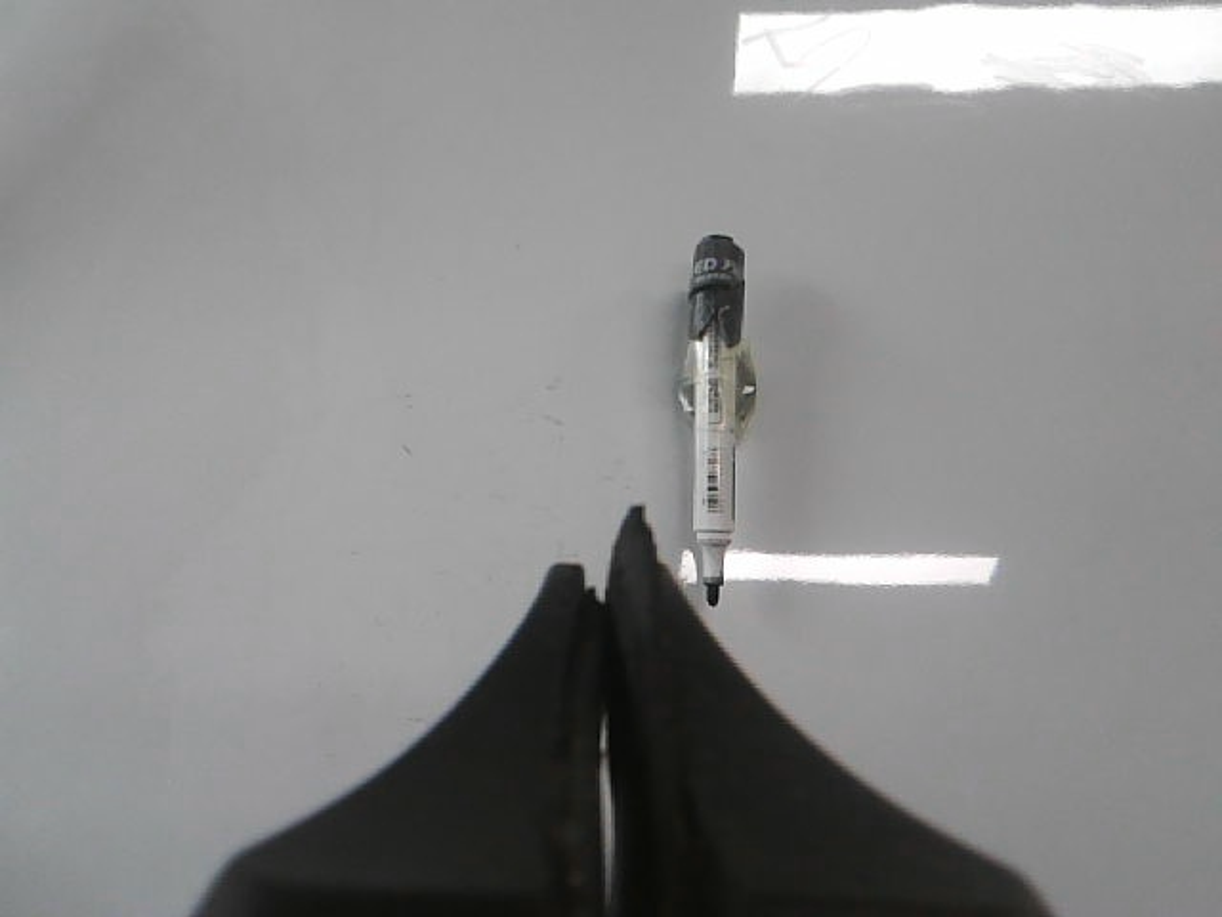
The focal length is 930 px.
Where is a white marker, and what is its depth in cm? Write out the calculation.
Pixel: (718, 371)
Endpoints: (717, 235), (717, 597)
Size in pixels = 597 - 235 = 362 px
Real size ≈ 13.2 cm
Depth = focal length · real size / size in pixels = 930 · 13.2 / 362 = 33.9 cm
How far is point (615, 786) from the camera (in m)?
0.104
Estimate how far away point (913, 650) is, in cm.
34.4
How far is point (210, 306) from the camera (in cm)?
37.4
